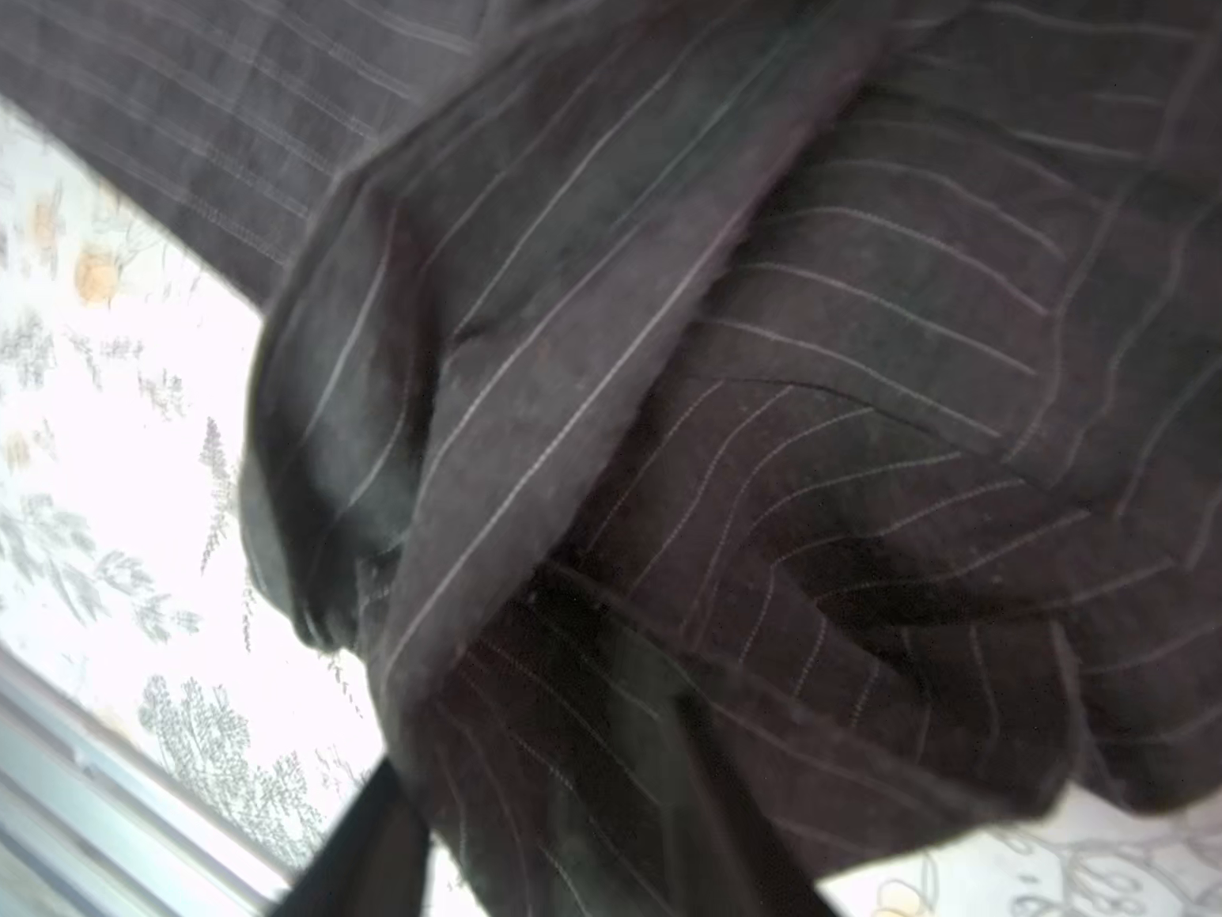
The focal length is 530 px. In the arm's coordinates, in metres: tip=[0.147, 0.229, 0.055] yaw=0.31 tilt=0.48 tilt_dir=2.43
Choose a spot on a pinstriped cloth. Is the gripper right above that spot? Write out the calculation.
Pinstriped cloth: at (790, 361)
Where the gripper would land: (590, 634)
Error right in the image ≈ 0.044 m
Error up in the image ≈ 0.063 m
Image right, in the arm's axes = (cos(yaw), sin(yaw)) = (cos(0.31), sin(0.31)) = (0.952, 0.305)
Image up, in the arm's axes = (-sin(yaw), cos(yaw)) = (-0.305, 0.952)
Move = error right * image right + error up * image up = 0.044 * (0.952, 0.305) + 0.063 * (-0.305, 0.952) = (0.023, 0.073) m
Goal = tip + move = (0.147, 0.229) + (0.023, 0.073) = (0.170, 0.302) m
Length of the move = sqrt(0.023^2 + 0.073^2) = 0.077 m
Lined up (within 0.02 m)? 0.077 >= 0.02, so no
